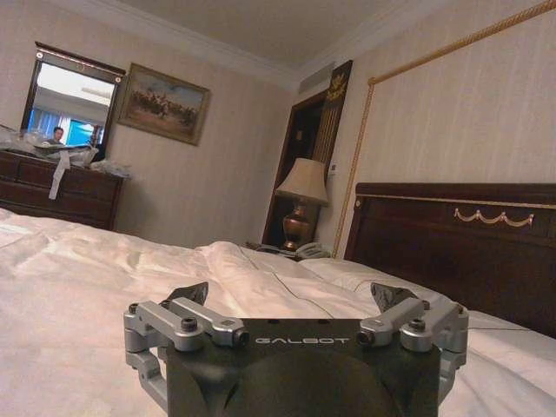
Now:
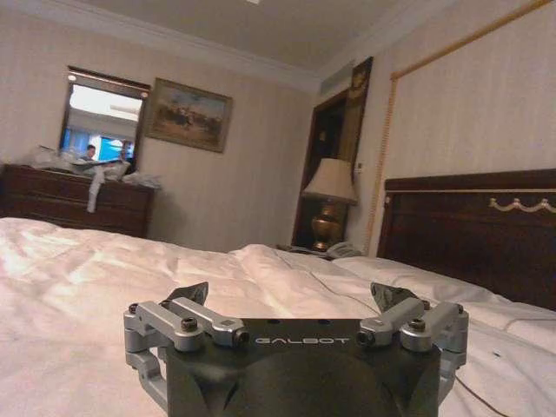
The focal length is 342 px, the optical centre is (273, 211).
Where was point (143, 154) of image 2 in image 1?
[114, 141]
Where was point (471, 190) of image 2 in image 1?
[437, 199]
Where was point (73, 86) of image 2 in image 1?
[41, 64]
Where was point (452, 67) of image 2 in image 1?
[427, 77]
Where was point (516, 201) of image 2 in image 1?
[477, 212]
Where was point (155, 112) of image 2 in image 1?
[129, 98]
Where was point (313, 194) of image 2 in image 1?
[286, 193]
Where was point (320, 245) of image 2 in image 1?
[290, 244]
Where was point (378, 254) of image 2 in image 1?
[345, 257]
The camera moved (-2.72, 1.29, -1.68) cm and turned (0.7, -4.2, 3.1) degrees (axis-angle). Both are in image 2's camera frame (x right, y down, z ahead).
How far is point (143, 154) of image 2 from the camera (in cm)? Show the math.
In image 1: (114, 141)
Lens distortion: small
With the camera's turn undone = (114, 141) rotated by (-0.7, 4.2, -3.1) degrees = (141, 155)
Parallax in x = 141 − 143 = -2 px, too small to triangulate
Depth by eye ≈ 352.0 cm
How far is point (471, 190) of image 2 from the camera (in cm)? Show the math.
In image 1: (437, 199)
Lens distortion: small
With the camera's turn undone = (437, 199) rotated by (-0.7, 4.2, -3.1) degrees = (468, 193)
Parallax in x = 468 − 471 = -3 px, too small to triangulate
Depth by eye ≈ 164.1 cm
